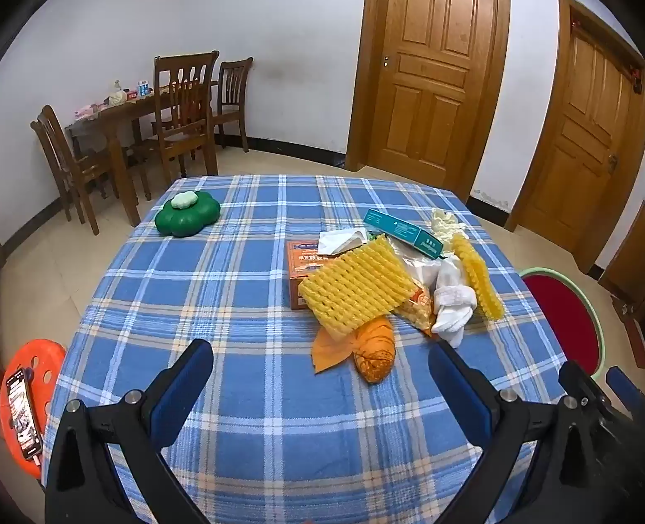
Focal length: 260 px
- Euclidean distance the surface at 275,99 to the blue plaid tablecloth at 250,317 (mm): 2195
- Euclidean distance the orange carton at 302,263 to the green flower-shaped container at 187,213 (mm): 192
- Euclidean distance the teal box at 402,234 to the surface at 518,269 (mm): 1469
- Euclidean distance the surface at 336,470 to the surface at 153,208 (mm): 434
